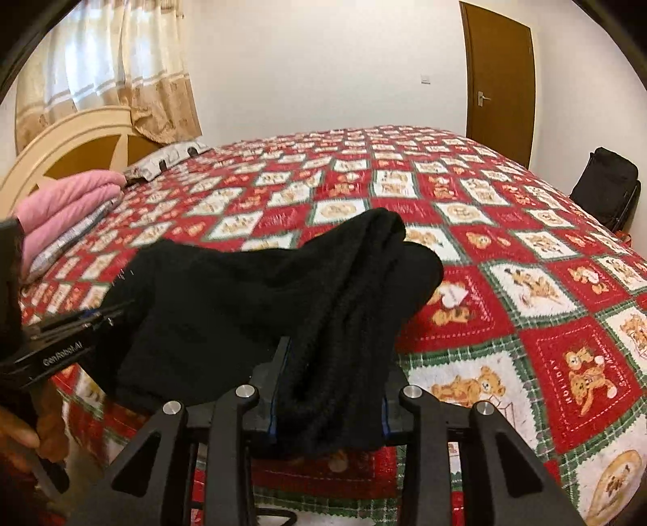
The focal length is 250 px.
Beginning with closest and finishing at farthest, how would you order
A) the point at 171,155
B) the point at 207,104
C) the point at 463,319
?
the point at 463,319, the point at 171,155, the point at 207,104

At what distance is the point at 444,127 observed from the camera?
1.847 meters

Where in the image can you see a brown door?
(500, 81)

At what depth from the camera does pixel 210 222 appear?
0.394 m

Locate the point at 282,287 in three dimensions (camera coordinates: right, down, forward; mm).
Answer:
(-31, 6, 171)

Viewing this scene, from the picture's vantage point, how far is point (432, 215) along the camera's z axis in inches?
12.78

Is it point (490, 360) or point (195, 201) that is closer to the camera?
point (490, 360)

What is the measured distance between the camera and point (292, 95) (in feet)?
5.703

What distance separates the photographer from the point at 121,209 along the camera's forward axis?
23.98 inches

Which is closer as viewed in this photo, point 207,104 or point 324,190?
point 324,190

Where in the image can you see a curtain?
(117,69)

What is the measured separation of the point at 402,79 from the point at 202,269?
7.874ft

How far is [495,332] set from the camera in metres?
0.150

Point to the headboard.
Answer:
(77, 138)

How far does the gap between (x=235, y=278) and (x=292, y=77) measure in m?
2.285

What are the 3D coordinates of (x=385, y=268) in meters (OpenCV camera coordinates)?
(0.033, -0.005, 0.133)

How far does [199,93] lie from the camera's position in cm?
147.6

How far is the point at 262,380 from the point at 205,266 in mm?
138

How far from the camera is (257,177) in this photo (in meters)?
0.579

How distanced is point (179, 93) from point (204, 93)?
429 millimetres

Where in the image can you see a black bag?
(607, 186)
